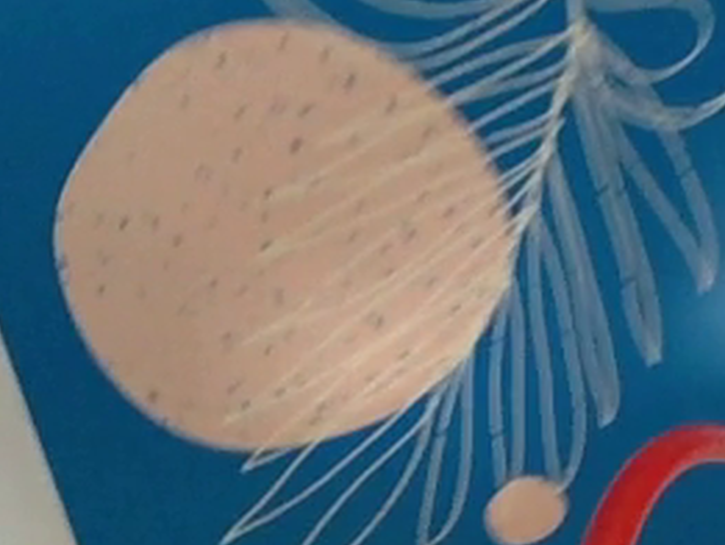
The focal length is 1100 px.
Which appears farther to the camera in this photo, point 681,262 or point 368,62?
point 681,262

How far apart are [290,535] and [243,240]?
13.2cm

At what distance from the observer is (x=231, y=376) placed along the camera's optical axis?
45.4 centimetres

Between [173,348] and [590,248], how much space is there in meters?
0.172

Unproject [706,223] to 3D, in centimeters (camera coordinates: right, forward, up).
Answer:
(14.4, 44.5, 2.1)

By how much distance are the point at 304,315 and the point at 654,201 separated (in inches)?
5.88

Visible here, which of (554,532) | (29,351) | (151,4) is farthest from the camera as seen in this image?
(554,532)

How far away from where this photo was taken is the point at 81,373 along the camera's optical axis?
0.449 metres

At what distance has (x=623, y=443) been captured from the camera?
1.556 feet

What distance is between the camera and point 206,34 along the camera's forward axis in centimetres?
41.4

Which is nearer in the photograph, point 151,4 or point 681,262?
point 151,4

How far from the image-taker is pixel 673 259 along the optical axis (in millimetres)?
449

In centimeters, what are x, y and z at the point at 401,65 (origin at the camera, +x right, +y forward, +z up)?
(1.6, 42.0, 7.7)

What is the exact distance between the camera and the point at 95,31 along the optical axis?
16.22 inches

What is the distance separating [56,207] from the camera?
1.409ft

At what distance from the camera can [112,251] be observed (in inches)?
17.14

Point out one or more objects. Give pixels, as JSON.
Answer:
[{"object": "red cable", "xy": [706, 449]}]

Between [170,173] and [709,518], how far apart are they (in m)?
0.283
